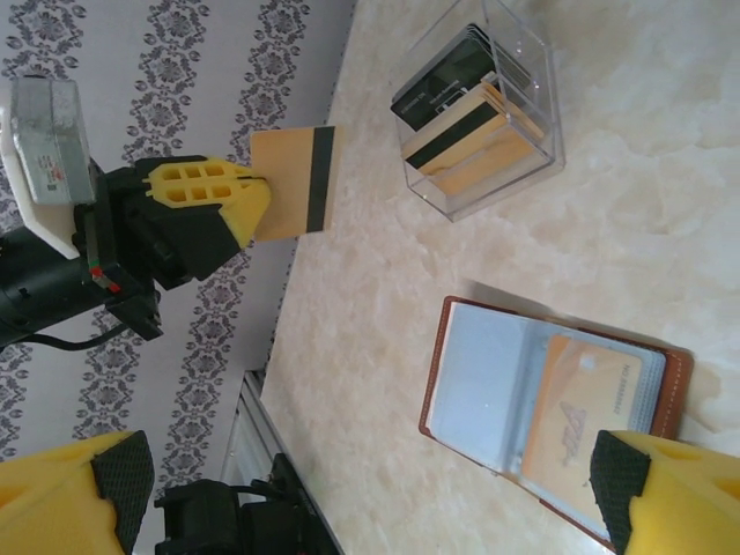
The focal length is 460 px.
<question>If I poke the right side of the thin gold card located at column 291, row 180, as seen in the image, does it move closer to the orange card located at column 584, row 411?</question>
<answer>no</answer>
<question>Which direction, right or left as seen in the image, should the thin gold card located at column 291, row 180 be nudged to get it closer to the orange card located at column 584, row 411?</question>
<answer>right</answer>
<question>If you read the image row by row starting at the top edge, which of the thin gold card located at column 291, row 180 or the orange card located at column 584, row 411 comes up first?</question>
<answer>the thin gold card</answer>
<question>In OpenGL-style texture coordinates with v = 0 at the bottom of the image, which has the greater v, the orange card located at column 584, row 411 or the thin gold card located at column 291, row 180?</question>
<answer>the thin gold card</answer>
